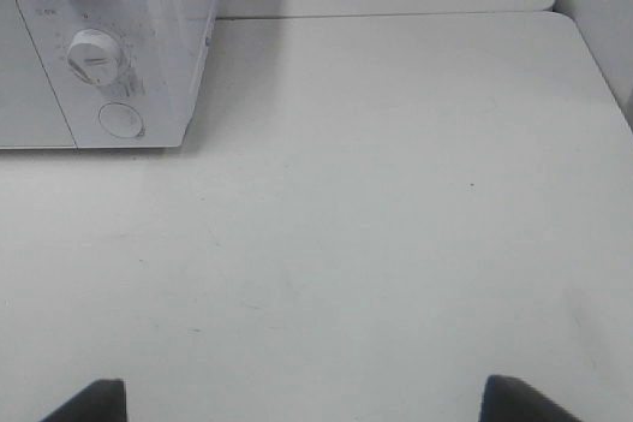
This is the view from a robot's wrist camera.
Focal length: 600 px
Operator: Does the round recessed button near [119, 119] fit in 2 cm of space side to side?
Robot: No
